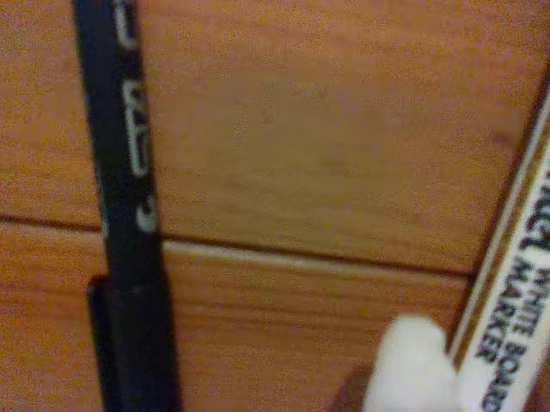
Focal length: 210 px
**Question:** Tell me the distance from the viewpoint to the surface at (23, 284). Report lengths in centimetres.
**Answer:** 7.5

